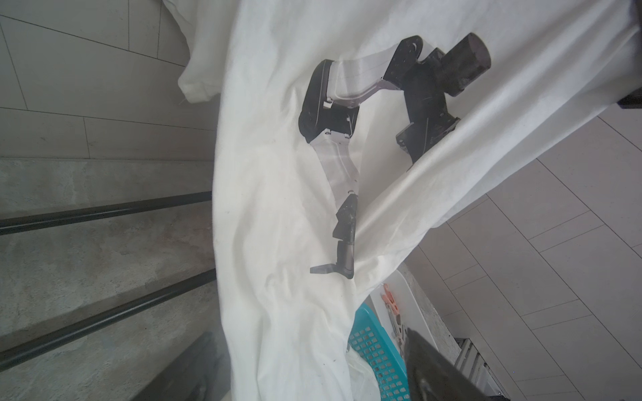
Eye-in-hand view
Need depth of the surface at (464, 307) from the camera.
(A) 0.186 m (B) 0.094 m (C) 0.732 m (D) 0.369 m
C

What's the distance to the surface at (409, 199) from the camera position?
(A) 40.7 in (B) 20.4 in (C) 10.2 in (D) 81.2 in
C

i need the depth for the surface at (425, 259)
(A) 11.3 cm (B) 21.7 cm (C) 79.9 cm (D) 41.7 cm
C

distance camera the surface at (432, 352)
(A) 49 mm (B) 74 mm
B

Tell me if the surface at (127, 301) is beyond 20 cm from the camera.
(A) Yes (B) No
A

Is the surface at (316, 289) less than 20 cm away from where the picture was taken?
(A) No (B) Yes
A

